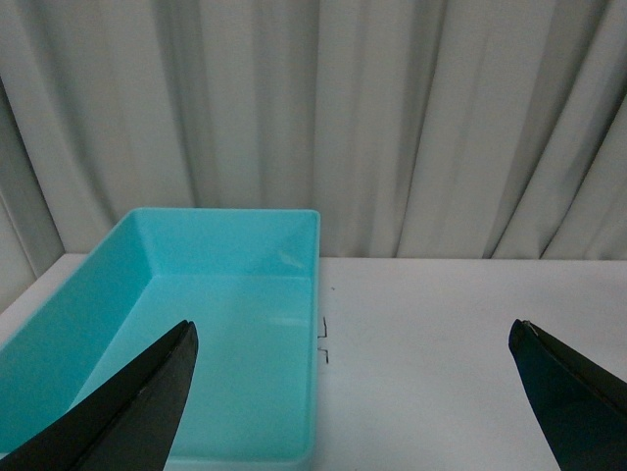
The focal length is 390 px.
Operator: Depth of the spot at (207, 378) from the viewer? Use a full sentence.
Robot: The estimated depth of the spot at (207, 378) from the camera is 39.7 cm.
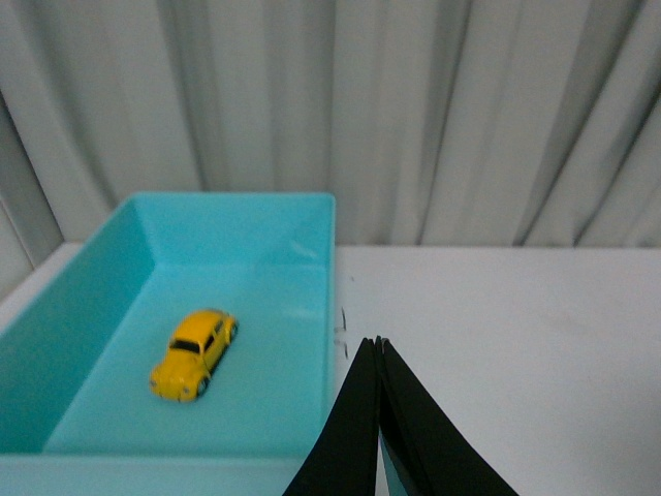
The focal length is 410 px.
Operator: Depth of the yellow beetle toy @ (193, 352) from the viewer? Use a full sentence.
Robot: The estimated depth of the yellow beetle toy @ (193, 352) from the camera is 36.9 cm.
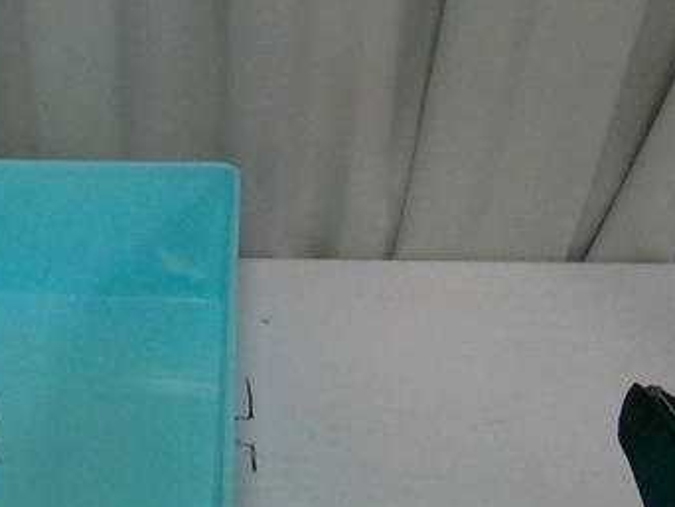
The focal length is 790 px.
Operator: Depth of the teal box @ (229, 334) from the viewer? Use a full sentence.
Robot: The estimated depth of the teal box @ (229, 334) from the camera is 38.3 cm.
